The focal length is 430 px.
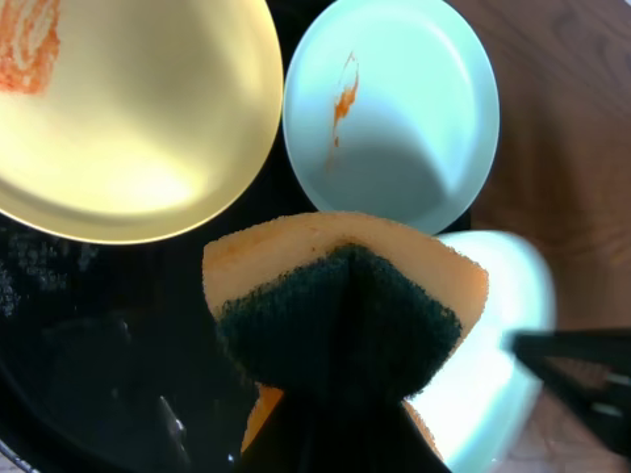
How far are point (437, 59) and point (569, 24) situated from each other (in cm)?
27.2

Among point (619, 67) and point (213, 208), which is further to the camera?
point (619, 67)

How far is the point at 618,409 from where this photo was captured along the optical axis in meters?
0.229

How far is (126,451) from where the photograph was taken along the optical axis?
0.263 m

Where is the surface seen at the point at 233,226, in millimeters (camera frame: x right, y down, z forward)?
(-55, -7, 291)

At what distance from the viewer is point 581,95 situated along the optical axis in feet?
1.627

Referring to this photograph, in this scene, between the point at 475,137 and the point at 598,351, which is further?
the point at 475,137

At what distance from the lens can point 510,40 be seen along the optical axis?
430 mm

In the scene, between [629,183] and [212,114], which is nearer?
[212,114]

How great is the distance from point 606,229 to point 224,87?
51.6 cm

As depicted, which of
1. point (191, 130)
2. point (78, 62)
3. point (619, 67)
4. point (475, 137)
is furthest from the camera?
point (619, 67)

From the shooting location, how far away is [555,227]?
18.73 inches

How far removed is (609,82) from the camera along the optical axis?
0.527m

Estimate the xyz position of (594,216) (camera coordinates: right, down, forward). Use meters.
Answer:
(0.353, -0.026, 0.518)

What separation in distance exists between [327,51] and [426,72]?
86mm

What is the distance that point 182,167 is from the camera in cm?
26.3

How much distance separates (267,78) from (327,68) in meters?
0.053

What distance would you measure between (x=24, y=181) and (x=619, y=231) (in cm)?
64.5

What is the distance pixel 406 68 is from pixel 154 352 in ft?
0.887

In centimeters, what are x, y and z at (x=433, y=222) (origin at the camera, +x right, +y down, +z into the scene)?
(9.8, -1.1, 34.9)

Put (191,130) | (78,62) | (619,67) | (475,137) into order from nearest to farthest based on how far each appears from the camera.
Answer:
(78,62) < (191,130) < (475,137) < (619,67)

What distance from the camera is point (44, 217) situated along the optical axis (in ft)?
0.745

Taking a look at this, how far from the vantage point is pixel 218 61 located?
0.264m
